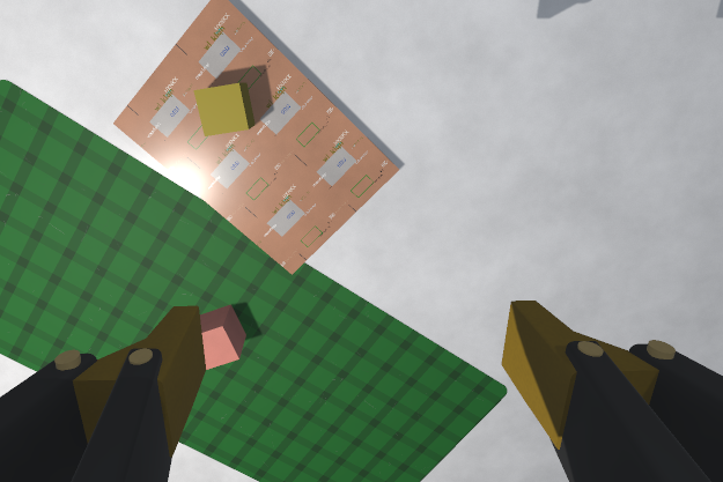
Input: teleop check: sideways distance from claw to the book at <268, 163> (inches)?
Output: left 2.1
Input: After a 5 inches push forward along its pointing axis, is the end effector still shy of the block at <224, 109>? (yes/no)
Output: yes
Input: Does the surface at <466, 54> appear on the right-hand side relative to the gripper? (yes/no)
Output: yes
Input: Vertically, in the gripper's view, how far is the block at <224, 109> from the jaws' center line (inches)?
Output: up 1.7
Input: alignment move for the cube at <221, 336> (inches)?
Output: left 3.9, down 6.6
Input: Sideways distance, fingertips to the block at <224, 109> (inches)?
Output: left 3.2
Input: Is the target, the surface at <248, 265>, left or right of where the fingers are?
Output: left
